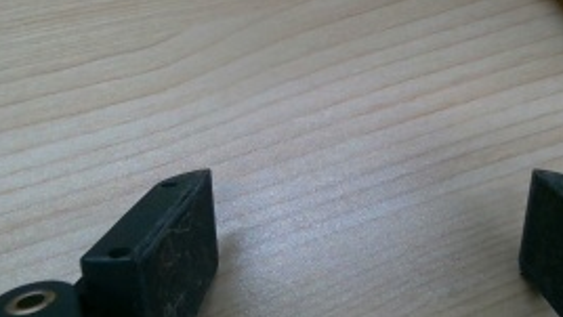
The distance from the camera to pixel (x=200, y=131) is 14 centimeters.
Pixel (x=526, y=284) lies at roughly 11 centimeters from the camera.
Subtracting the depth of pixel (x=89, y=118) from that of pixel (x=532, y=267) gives -5 centimeters.
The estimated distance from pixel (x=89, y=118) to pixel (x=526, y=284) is 13 centimeters.
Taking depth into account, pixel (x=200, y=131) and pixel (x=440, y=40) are 9 centimeters apart.
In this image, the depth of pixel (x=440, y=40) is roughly 15 centimeters.
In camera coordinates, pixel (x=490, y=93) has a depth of 14 centimeters.
